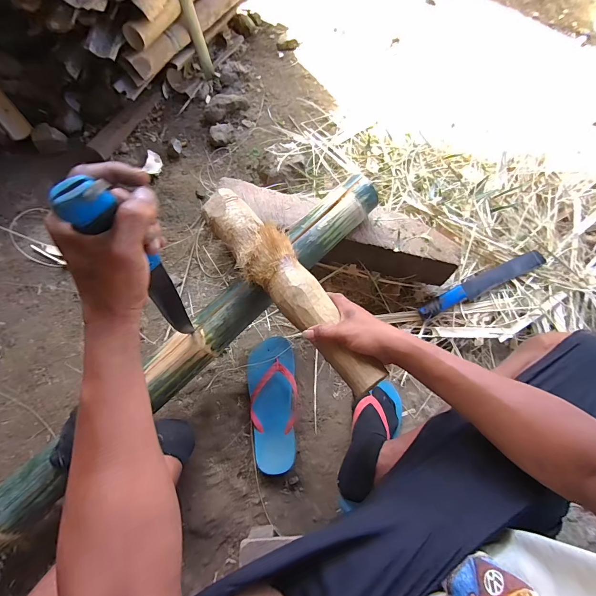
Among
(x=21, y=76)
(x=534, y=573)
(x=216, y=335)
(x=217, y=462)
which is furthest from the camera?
(x=21, y=76)

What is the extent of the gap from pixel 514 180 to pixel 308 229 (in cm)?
65.2

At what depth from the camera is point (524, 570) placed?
0.31 meters

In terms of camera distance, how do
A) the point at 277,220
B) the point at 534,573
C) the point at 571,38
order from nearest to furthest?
the point at 534,573 → the point at 277,220 → the point at 571,38

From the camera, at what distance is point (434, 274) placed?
74.0 centimetres

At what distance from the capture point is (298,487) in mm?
674

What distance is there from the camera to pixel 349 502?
0.59 metres

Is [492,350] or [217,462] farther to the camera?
[492,350]

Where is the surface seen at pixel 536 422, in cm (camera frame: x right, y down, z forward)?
(24.4, 12.7, 33.4)

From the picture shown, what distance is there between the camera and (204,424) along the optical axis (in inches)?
26.77

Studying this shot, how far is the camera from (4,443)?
632 millimetres

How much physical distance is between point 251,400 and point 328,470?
216mm

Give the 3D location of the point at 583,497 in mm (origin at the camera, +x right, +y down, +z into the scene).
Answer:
(277, 194, 317)

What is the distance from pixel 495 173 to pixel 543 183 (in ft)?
0.41

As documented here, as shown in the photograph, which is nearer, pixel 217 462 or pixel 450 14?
pixel 217 462

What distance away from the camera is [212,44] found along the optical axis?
3.661ft

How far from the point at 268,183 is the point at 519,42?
4.631 ft

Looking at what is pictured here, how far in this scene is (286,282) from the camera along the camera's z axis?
1.626ft

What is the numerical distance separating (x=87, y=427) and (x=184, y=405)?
0.47 m

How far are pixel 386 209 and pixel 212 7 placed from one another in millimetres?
896

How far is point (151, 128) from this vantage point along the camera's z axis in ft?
3.30

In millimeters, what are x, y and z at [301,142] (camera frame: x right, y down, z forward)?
(9, -469, 986)

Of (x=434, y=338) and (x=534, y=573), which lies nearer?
(x=534, y=573)
